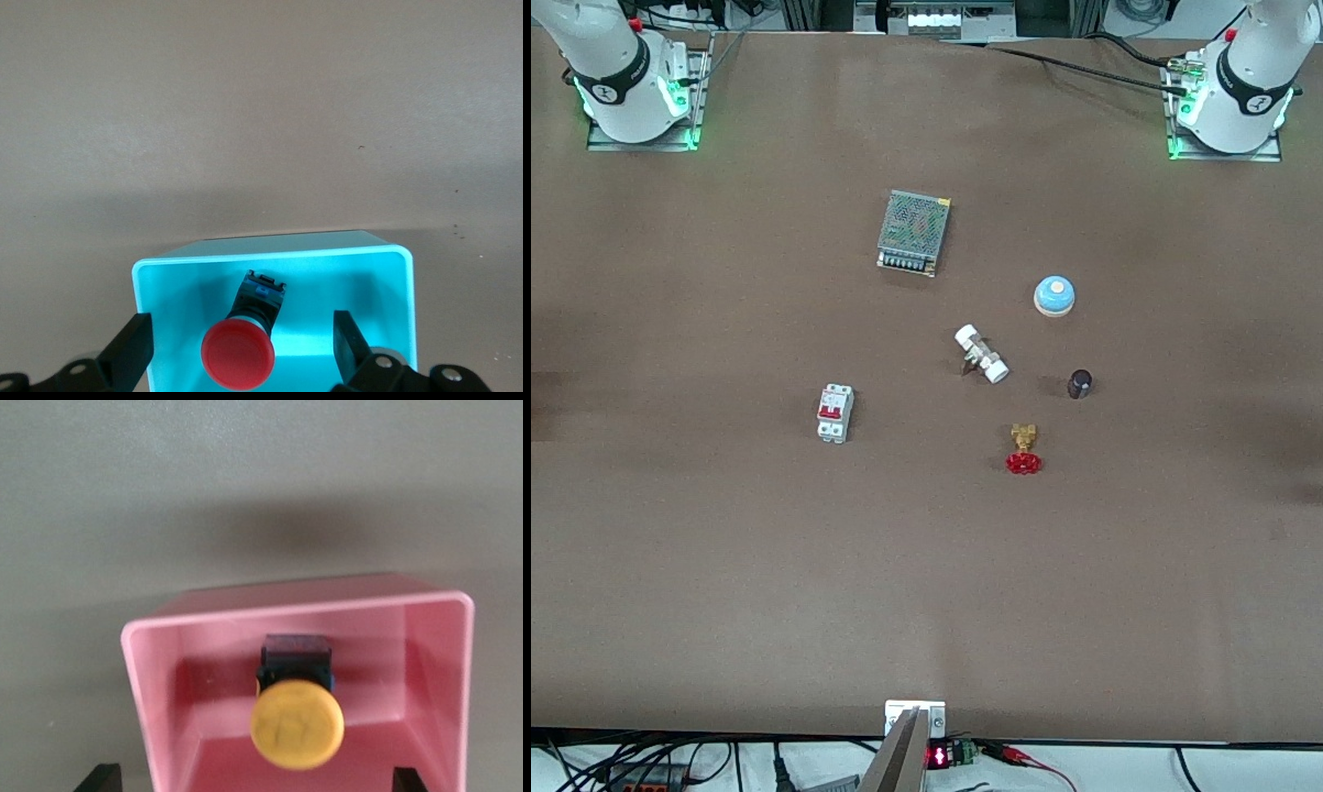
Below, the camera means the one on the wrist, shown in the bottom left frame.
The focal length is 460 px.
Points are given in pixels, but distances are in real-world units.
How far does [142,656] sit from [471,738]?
0.693 feet

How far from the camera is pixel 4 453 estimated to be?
0.780ft

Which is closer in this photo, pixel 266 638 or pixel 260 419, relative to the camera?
pixel 260 419

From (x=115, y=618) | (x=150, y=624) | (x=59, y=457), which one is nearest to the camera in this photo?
(x=150, y=624)

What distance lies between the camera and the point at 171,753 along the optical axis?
22.6 centimetres

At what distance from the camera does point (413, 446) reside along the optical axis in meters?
0.235

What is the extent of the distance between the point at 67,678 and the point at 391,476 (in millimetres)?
213

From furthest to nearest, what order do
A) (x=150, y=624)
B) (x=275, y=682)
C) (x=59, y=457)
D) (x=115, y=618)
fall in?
(x=115, y=618) > (x=59, y=457) > (x=275, y=682) > (x=150, y=624)

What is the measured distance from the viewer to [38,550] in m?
0.250

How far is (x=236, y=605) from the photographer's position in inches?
7.91

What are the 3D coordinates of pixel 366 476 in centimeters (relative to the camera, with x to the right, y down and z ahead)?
(5.5, -6.2, 23.9)

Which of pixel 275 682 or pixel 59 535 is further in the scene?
pixel 59 535

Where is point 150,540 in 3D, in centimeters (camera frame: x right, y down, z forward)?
(-5.8, -2.9, 24.9)

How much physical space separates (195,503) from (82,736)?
0.513 feet

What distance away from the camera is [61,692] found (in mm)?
272

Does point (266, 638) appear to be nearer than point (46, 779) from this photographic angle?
Yes

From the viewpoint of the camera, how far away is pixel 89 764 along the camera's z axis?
0.285 m

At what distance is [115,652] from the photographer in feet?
0.872

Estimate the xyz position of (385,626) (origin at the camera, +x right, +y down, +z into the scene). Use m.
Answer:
(0.071, 0.017, 0.260)

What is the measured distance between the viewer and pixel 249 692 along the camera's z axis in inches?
10.70

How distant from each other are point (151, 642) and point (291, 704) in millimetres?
70

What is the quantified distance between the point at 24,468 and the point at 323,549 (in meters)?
0.158

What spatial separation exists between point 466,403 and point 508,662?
0.151m
